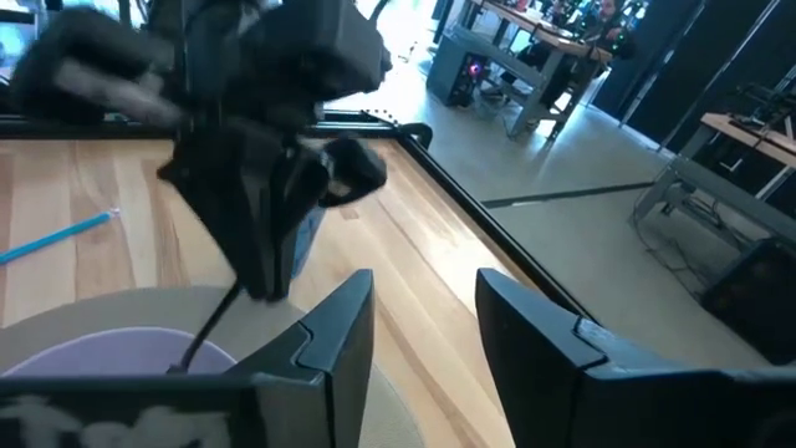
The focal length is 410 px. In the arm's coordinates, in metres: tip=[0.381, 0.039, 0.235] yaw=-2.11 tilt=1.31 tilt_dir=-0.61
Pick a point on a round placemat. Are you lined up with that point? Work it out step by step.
Round placemat: at (175, 309)
Going straight down, the gripper lands: below the image
Offset right in the image ≈ -0.149 m
Offset up in the image ≈ 0.165 m
Image right, in the arm's axes = (cos(yaw), sin(yaw)) = (cos(-2.11), sin(-2.11)) = (-0.513, -0.858)
Image up, in the arm's axes = (-sin(yaw), cos(yaw)) = (0.858, -0.513)
Move = offset right × image right + offset up × image up = -0.149 × (-0.513, -0.858) + 0.165 × (0.858, -0.513) = (0.218, 0.043) m
Goal = tip + move = (0.381, 0.039) + (0.218, 0.043) = (0.599, 0.082) m
Distance to move = √(0.218² + 0.043²) = 0.222 m
Lined up (within 0.02 m)? 0.222 ≥ 0.02, so no
